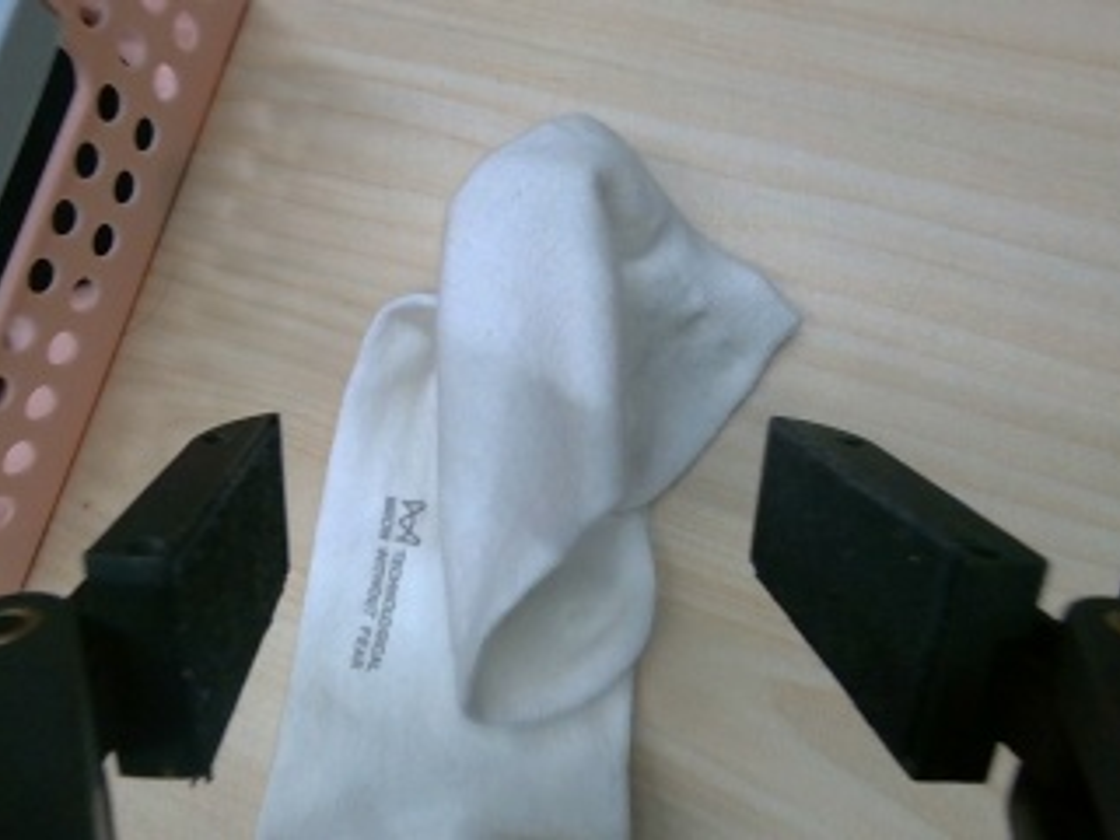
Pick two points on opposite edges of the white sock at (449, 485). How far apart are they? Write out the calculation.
Actual size ≈ 8.1 cm
Edge pixels: (335, 447), (650, 552)
Size in pixels = √((650 − 335)² + (552 − 447)²) = 332 px
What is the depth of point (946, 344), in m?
0.173
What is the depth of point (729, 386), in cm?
18.1
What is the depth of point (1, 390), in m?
0.183
